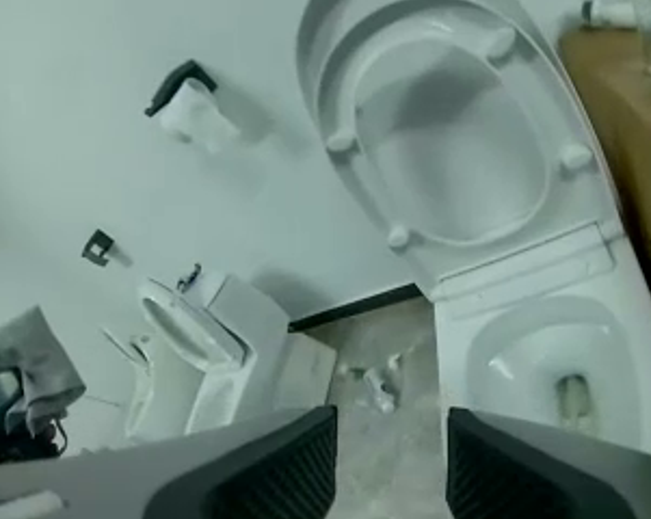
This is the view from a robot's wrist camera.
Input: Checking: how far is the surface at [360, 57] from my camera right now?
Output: 36.2 cm from the camera.
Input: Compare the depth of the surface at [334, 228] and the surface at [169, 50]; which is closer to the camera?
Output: The nearer one is the surface at [169, 50].
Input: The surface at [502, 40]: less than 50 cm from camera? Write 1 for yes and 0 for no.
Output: 1
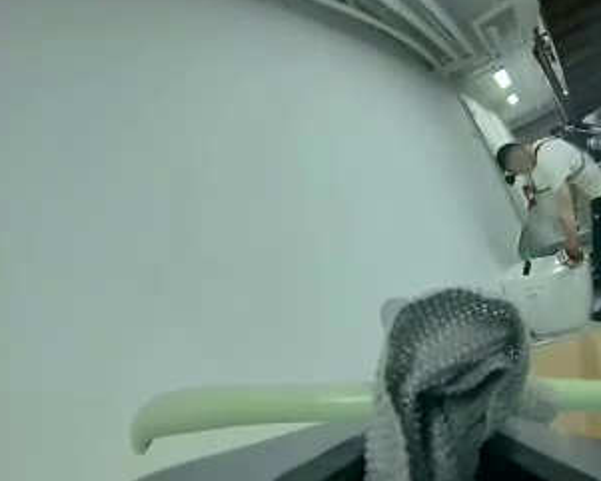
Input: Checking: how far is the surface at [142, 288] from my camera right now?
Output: 62.7 cm from the camera.
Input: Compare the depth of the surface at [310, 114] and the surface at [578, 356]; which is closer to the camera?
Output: The nearer one is the surface at [578, 356].
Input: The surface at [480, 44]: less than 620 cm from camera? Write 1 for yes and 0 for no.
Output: 1
